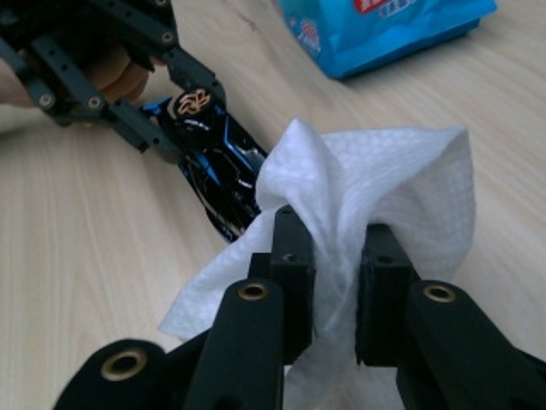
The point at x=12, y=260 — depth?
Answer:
24.3cm.
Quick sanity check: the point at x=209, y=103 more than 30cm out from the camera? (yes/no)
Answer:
No.
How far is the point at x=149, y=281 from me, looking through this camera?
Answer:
20.6cm.
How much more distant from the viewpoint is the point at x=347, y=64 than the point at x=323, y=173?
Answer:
14.2cm.
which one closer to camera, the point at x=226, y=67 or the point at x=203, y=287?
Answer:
The point at x=203, y=287.
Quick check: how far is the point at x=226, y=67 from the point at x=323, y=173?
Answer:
25.0cm.
